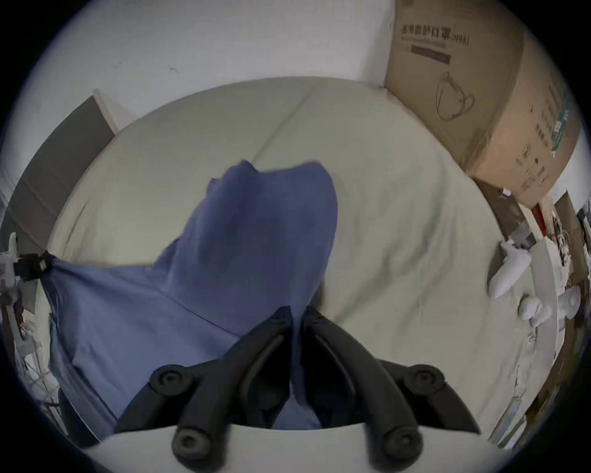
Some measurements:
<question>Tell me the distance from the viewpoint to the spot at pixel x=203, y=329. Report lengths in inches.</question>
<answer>It's about 5.0 inches away.</answer>
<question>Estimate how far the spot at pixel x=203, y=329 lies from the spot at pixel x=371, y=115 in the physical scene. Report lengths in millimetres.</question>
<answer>About 464 millimetres, straight-line.</answer>
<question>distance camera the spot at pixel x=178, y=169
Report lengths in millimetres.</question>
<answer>About 224 millimetres.</answer>
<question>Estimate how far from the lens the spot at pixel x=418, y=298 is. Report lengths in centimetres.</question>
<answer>It's about 13.2 centimetres away.</answer>
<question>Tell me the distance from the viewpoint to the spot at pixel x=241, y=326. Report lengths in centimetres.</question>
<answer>Roughly 12.7 centimetres.</answer>
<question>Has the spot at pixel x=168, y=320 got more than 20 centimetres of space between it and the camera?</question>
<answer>No</answer>
